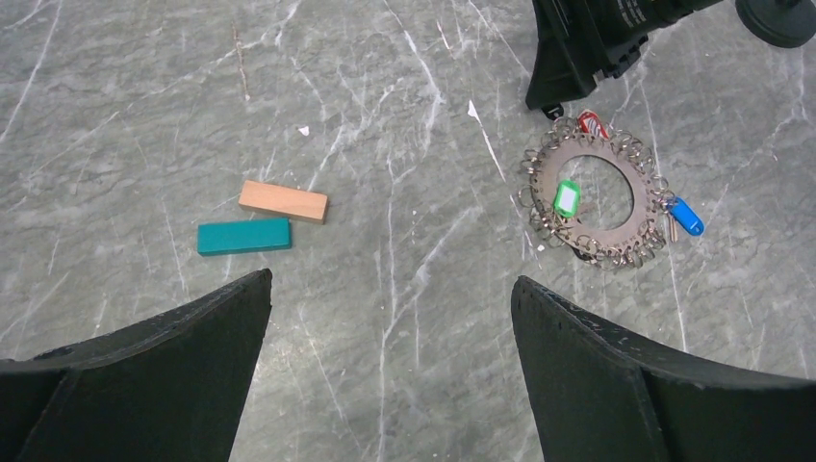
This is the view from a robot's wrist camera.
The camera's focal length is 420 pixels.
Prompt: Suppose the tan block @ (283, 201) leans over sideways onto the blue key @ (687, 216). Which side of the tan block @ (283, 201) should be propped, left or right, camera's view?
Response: right

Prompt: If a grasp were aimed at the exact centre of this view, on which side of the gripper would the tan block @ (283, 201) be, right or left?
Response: left

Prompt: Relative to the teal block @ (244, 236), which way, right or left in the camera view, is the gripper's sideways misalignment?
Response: right

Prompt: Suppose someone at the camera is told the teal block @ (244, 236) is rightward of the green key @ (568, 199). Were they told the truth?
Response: no

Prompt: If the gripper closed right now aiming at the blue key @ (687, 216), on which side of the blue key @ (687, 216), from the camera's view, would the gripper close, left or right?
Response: left

